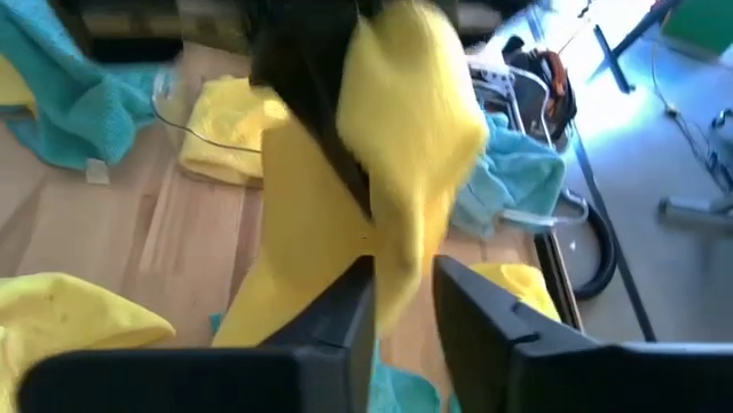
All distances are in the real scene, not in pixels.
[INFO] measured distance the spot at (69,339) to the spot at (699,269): 8.7 ft
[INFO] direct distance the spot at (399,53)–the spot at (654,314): 7.1 ft
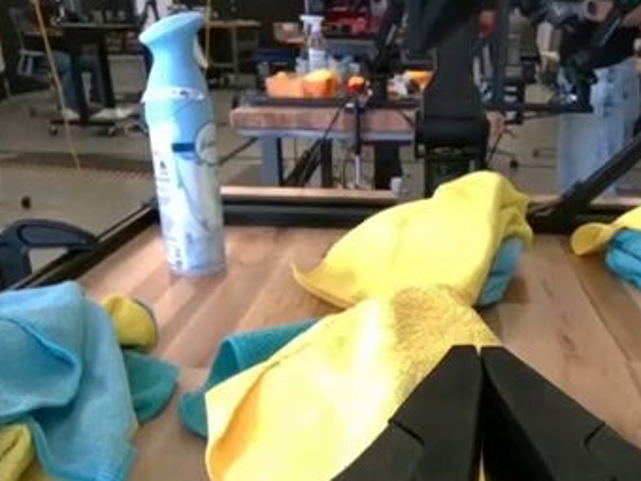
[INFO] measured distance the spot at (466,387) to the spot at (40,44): 20.0 ft
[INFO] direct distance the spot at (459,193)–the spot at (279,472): 1.2 ft
